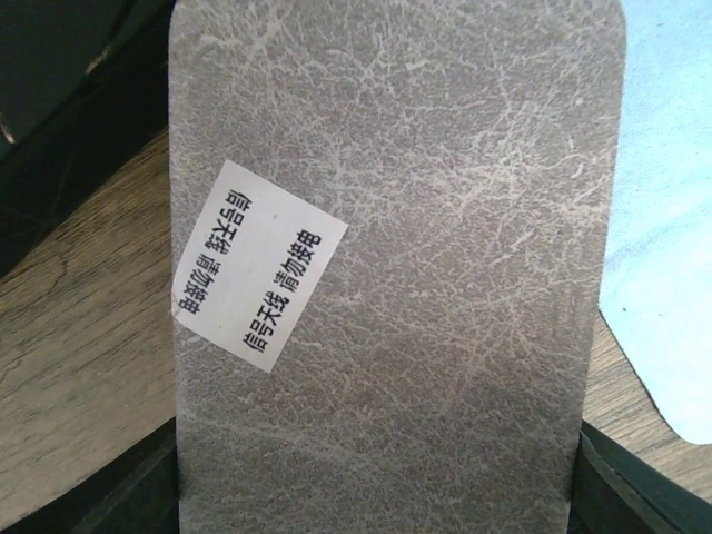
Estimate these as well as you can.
How distant is pixel x=465, y=385 from pixel x=363, y=180? (in cm) -> 3.4
Tell me the distance from the viewpoint to pixel x=363, y=180. (in cm) -> 6.2
Give me the range from the camera to pixel x=284, y=277. (in cm) -> 6.6
How far is pixel x=465, y=385 from me, looking through this camera? (in cm) -> 6.6
How far apart, point to point, are pixel x=228, y=189 and pixel x=208, y=213? (in cm) -> 0.5
